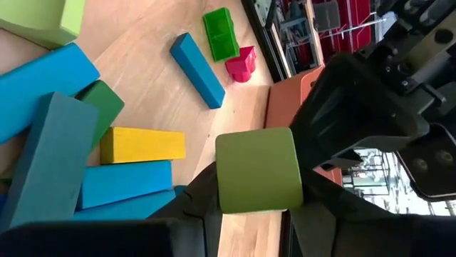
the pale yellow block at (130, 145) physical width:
2.4 cm
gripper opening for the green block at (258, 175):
2.9 cm
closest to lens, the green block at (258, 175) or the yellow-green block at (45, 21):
the green block
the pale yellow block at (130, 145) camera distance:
16.6 cm
